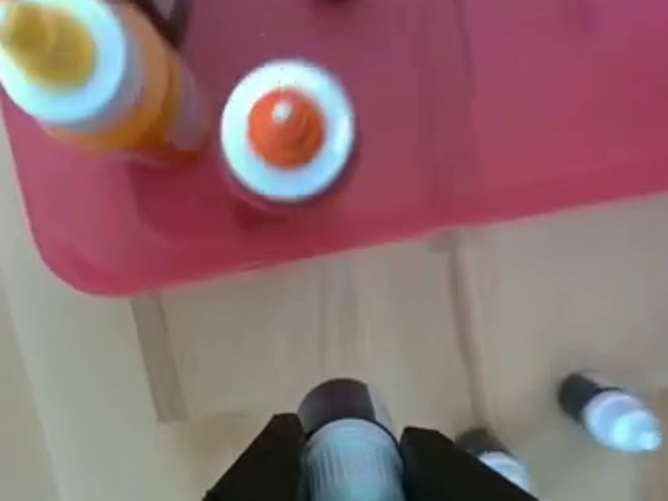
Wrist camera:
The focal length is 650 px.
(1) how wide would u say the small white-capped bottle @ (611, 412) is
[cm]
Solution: I'd estimate 1.9 cm.
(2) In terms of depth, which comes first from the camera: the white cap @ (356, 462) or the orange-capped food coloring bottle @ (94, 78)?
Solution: Should be the white cap.
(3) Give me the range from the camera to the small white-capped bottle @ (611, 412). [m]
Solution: Close to 0.205 m.
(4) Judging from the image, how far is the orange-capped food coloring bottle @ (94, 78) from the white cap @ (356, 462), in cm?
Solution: Around 9.1 cm.
